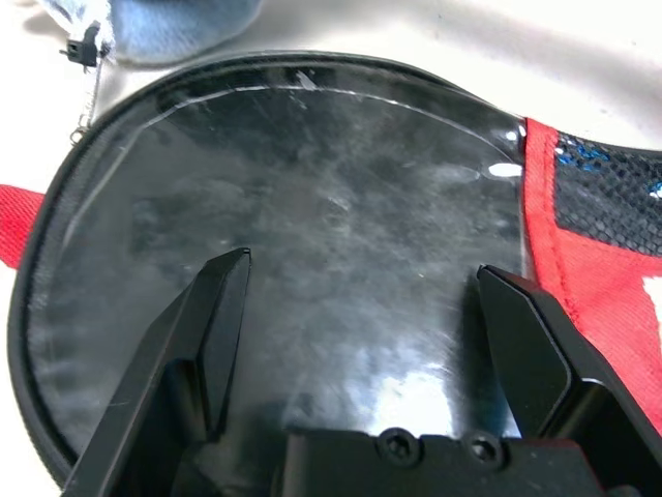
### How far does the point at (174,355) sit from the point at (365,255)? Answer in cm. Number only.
7.5

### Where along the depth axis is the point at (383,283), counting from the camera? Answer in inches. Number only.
5.2

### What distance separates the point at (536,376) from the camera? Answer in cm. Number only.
9.3

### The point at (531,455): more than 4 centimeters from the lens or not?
yes

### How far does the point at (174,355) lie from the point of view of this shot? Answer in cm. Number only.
7.8

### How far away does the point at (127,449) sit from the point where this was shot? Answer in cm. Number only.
6.1

